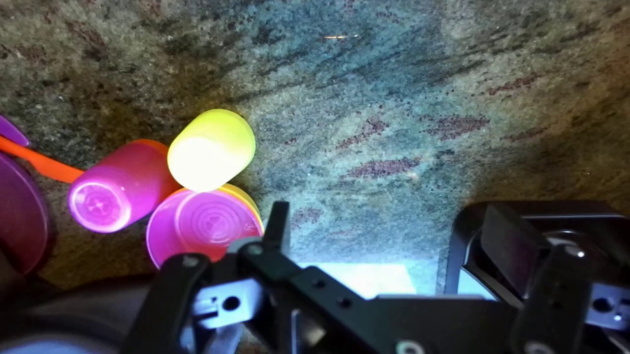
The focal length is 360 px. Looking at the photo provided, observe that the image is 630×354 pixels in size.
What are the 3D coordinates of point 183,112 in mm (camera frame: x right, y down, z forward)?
(-147, -73, 396)

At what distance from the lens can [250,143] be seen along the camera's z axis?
1.277ft

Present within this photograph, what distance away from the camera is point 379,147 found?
0.407m

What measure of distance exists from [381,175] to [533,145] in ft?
0.572

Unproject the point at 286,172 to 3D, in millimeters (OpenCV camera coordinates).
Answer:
(-36, -7, 417)

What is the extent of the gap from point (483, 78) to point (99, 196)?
39.4cm

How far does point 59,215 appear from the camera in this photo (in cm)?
44.1

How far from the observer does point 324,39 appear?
1.216 feet

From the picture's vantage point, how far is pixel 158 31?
0.369 meters

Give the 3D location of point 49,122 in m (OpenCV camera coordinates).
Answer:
(-0.298, -0.062, 0.402)

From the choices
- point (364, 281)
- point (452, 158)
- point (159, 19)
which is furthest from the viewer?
point (364, 281)

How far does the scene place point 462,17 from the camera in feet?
1.195

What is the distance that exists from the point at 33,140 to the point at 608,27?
62.9 centimetres

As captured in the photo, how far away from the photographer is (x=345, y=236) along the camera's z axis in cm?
44.5

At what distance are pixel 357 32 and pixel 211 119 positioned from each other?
0.172m

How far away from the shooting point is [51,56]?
378 millimetres

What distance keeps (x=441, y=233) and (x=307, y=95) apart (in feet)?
0.766

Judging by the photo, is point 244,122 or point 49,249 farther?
point 49,249

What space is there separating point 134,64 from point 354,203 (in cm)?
28.4

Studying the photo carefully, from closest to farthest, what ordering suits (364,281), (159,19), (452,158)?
(159,19)
(452,158)
(364,281)

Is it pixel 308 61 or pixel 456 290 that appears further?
pixel 456 290

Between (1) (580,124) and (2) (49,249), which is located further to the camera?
(2) (49,249)

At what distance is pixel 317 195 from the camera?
0.427 meters
